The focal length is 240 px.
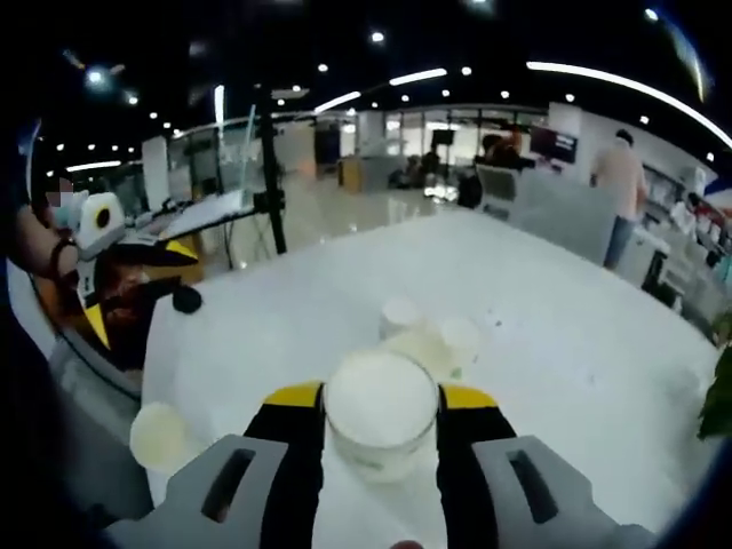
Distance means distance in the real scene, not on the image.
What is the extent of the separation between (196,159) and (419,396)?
6616 millimetres

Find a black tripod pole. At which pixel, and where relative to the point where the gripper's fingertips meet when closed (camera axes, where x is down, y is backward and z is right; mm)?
[272,172], offset (-369, -490, -322)

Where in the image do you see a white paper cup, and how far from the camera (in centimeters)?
[381,410], 9.4 centimeters

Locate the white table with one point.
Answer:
(595, 343)

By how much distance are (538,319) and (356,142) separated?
5.650 meters

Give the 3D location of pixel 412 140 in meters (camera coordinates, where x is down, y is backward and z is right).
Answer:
(-3.246, -4.995, 0.790)

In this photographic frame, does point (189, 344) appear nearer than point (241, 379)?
No

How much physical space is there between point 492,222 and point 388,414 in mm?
1000

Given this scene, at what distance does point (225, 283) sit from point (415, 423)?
0.562 meters

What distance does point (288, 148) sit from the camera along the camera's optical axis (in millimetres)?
5211

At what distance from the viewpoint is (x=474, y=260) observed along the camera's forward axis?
60.4 cm

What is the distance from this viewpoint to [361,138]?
5.018 metres

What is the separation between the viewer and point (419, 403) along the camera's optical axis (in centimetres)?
9.6

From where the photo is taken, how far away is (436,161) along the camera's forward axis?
4774 mm

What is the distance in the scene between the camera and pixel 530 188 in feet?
2.700

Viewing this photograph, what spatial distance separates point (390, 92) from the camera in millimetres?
4537

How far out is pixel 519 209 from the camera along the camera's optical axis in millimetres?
882

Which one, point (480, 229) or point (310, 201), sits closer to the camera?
point (480, 229)

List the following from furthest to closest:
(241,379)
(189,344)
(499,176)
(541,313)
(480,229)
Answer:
(499,176), (480,229), (541,313), (189,344), (241,379)

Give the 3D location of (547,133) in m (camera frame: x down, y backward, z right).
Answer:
(-1.594, -1.819, 1.844)
